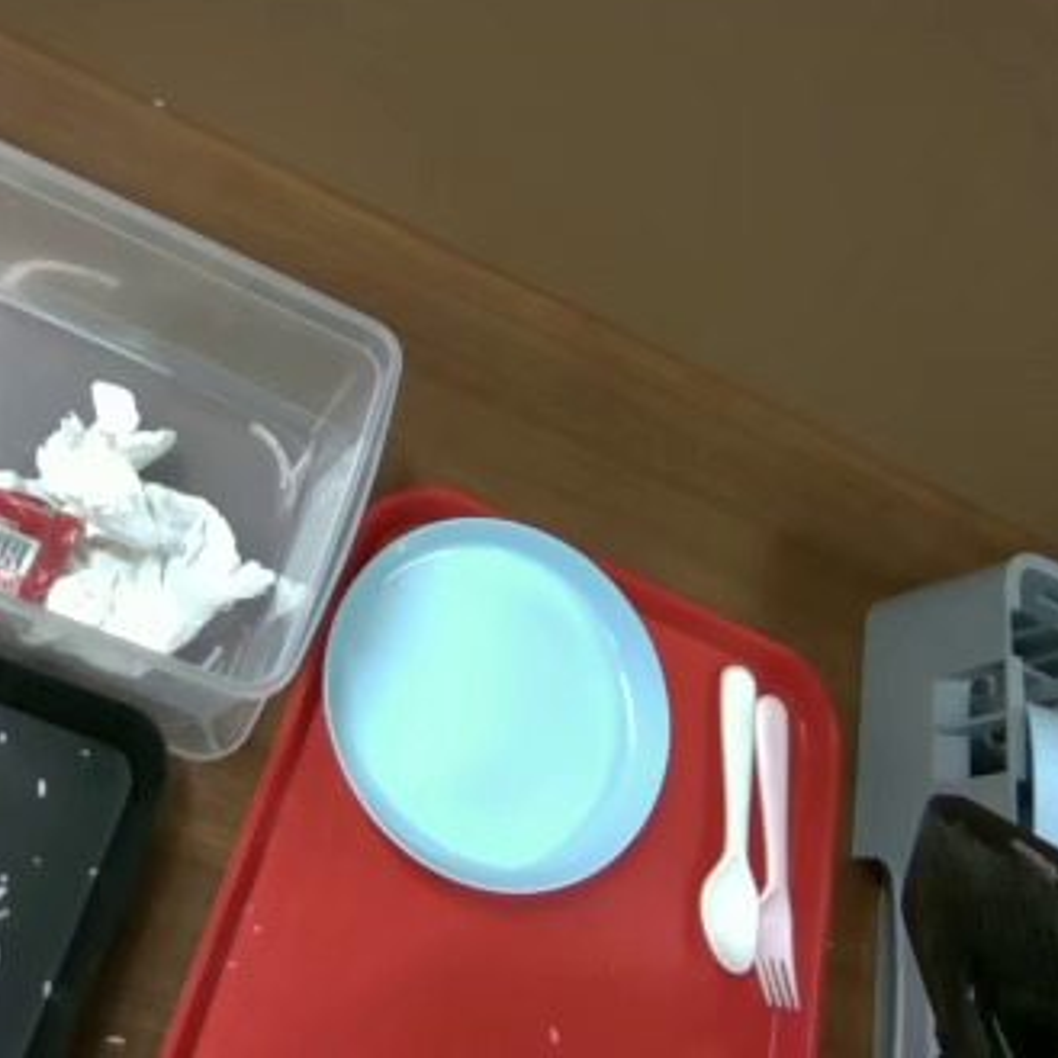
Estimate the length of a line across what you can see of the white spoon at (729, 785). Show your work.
Actual size ≈ 15.5 cm
Edge pixels: (729, 667), (729, 972)
Apparent size = 972 − 667 = 305 px
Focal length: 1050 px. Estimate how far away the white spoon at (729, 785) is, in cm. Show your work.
Distance = focal length × actual size ÷ apparent size = 1050 × 15.5 ÷ 305 = 53.4 cm
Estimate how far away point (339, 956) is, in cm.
45.5
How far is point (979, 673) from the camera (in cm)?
54.6
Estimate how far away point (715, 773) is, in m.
0.56
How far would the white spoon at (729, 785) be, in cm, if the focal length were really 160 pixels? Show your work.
Distance = focal length × actual size ÷ apparent size = 160 × 15.5 ÷ 305 = 8.1 cm
